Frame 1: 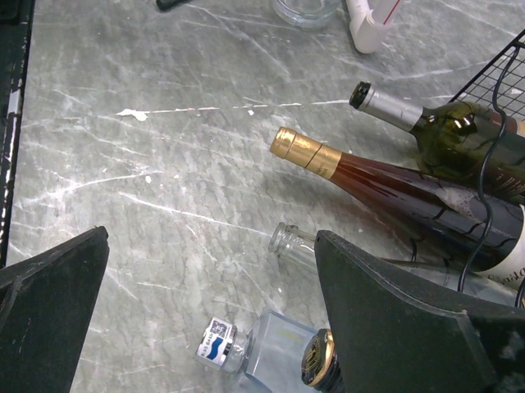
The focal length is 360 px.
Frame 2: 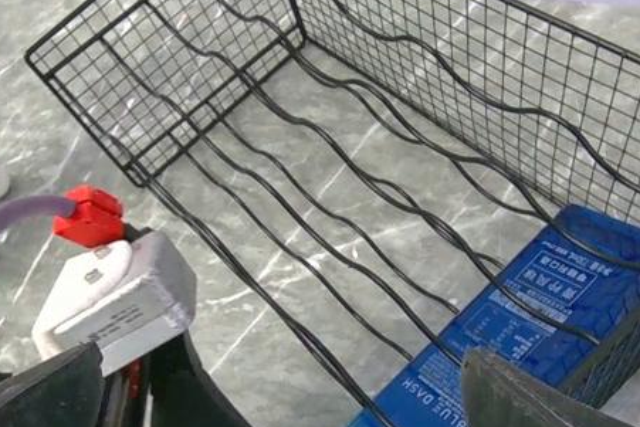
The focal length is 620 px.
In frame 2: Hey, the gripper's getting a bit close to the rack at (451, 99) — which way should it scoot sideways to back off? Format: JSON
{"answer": "left"}
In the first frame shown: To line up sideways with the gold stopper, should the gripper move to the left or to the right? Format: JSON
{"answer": "right"}
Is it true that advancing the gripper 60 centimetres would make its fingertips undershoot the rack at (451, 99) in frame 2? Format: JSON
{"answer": false}
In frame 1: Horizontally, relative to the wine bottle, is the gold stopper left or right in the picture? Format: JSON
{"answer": "left"}
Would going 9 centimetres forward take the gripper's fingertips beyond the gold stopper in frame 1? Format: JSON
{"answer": false}
